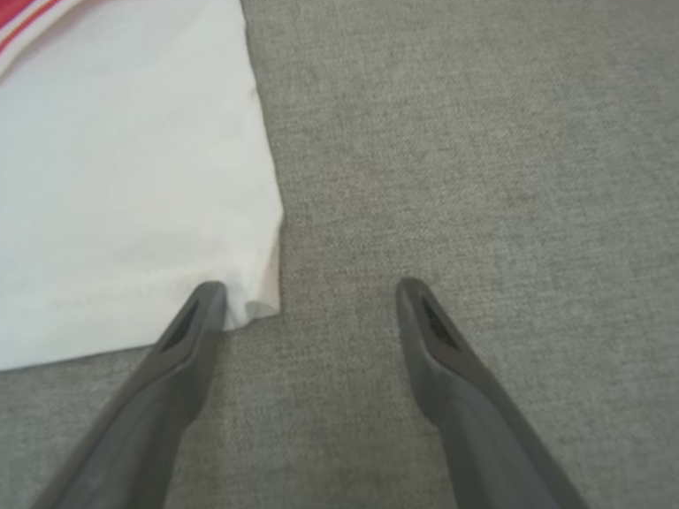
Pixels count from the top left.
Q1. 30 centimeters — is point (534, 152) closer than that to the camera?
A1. Yep.

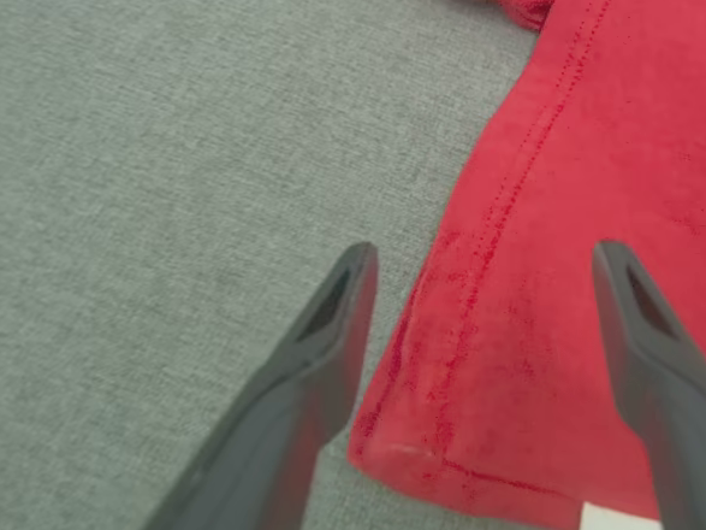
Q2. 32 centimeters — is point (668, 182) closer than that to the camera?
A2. Yep.

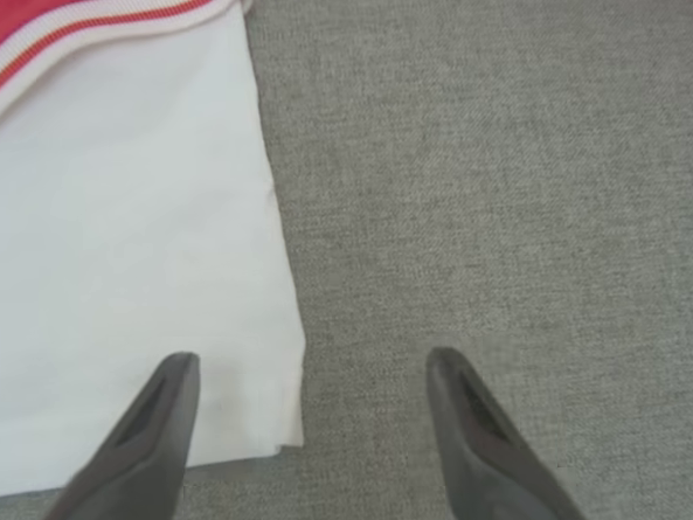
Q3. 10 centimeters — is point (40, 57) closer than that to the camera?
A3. Nope.

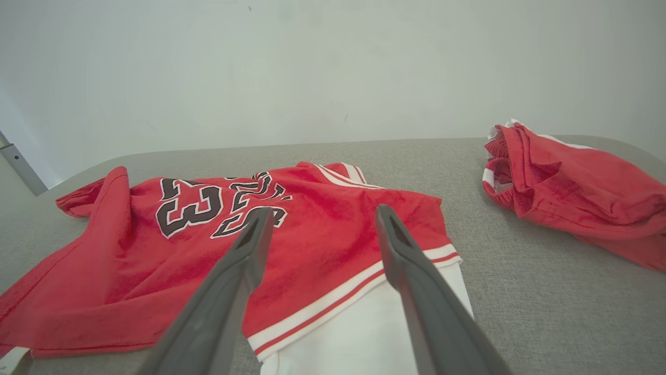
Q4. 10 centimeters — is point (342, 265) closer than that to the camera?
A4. Nope.

